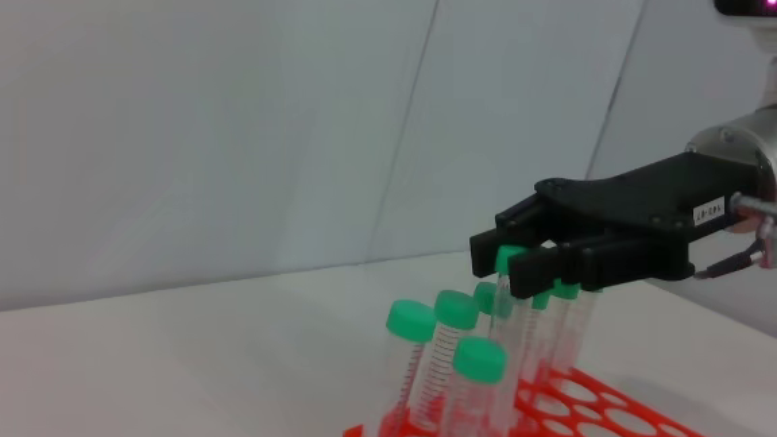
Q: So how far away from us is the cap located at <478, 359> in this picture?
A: Close to 13 in.
